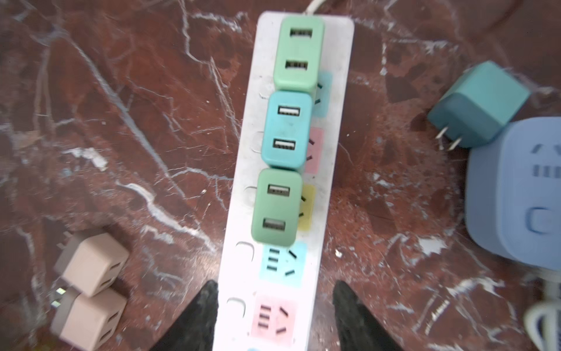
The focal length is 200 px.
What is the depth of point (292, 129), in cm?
11.1
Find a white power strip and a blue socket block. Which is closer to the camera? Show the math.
White power strip: pixel (267, 278), depth ≈ 15.6 cm
Blue socket block: pixel (291, 105), depth ≈ 11.2 cm
Depths: 11.2 < 15.6
Closer: blue socket block
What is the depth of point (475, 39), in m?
0.172
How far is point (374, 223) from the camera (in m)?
0.176
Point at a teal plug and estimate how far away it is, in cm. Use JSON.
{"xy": [476, 108], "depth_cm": 14.6}
